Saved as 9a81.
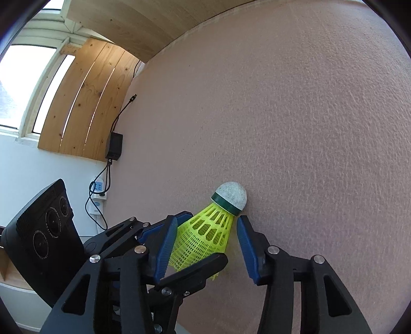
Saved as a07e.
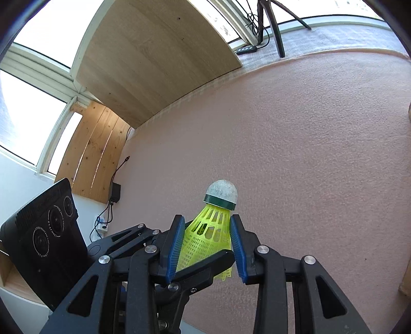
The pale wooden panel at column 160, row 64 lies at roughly 36.6cm from the camera.
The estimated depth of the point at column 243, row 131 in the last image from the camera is 26.4cm.
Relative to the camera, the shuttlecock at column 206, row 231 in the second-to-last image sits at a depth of 11.1cm.
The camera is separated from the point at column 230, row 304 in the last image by 17.2cm.
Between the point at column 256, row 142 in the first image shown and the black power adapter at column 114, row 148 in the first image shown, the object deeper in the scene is the black power adapter at column 114, row 148 in the first image shown.
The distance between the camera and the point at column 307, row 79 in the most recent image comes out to 20.3cm.
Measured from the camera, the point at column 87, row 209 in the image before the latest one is 41.0cm away.
